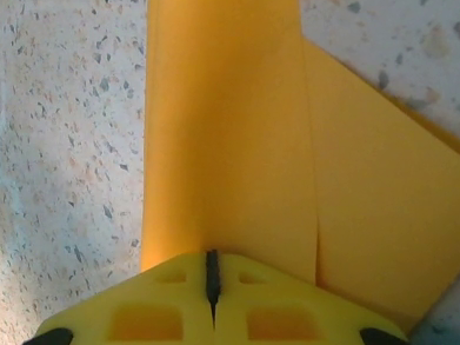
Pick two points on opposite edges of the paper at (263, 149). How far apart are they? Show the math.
Physical size ≈ 7.3 cm
Endpoints: (148, 20), (417, 321)
Size in the image = √((417 - 148)² + (321 - 20)²) = 404 px
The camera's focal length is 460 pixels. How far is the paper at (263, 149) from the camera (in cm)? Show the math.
Depth = focal length · physical size / size in the image = 460 · 7.3 / 404 = 8.3 cm
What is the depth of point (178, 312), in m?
0.07
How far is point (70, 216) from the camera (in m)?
0.14
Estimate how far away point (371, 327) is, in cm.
6.3
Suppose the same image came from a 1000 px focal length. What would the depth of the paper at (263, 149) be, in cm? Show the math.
Depth = focal length · physical size / size in the image = 1000 · 7.3 / 404 = 18.1 cm
